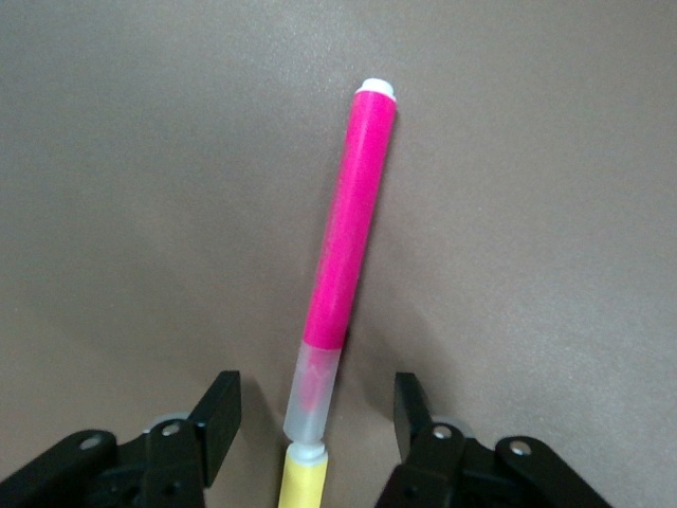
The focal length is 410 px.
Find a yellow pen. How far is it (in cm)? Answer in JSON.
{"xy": [300, 482], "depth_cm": 14.7}
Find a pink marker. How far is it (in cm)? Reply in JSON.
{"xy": [348, 229], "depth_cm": 14.1}
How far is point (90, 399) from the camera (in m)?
0.169
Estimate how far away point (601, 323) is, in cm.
14.0
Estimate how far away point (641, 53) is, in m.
0.138
